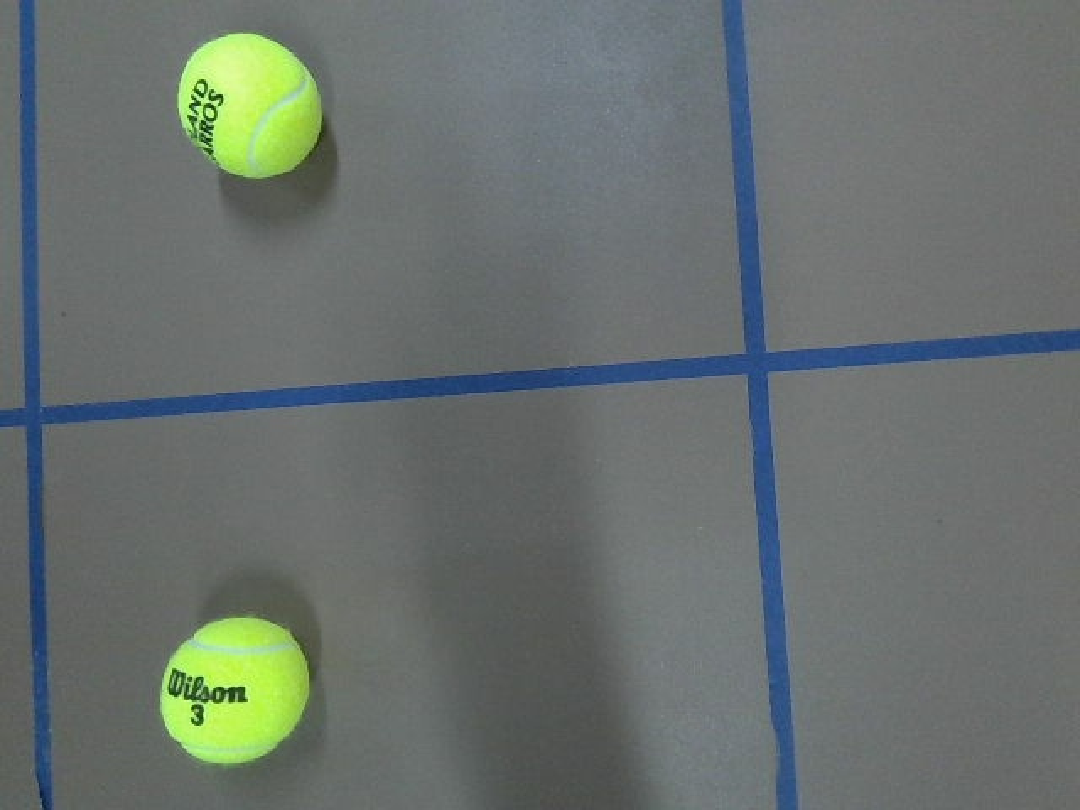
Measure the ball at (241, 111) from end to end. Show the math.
Actual size: about 6.6 cm
Edge pixels: (202, 151), (296, 57)
Apparent size = sqrt((296 - 202)^2 + (151 - 57)^2) = 133 px
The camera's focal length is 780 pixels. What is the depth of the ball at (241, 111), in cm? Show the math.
Distance from the camera = focal length * actual size / apparent size = 780 * 6.6 / 133 = 38.7 cm
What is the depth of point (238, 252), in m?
0.43
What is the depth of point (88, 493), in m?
0.44
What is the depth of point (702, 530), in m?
0.40
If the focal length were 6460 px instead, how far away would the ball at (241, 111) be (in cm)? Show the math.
Distance from the camera = focal length * actual size / apparent size = 6460 * 6.6 / 133 = 320.6 cm
